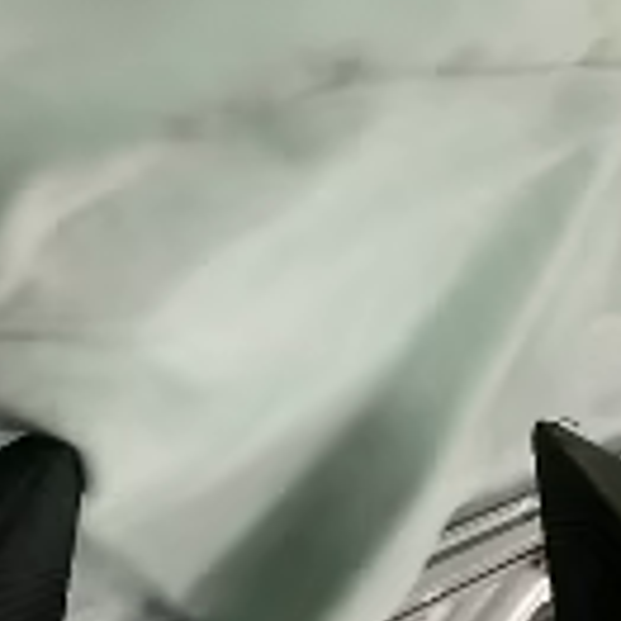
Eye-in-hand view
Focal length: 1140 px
What's the range from the camera to the spot at x=447, y=561? Give it in millimetres.

approx. 335 mm

The spot at x=234, y=372 — depth? Give it in millimetres.

approx. 192 mm

Along the viewing direction, how far away is the spot at x=135, y=296? Give it in millimetres.

approx. 161 mm

Which of the spot at x=135, y=395 and the spot at x=296, y=585 is the camera farther from?

the spot at x=296, y=585

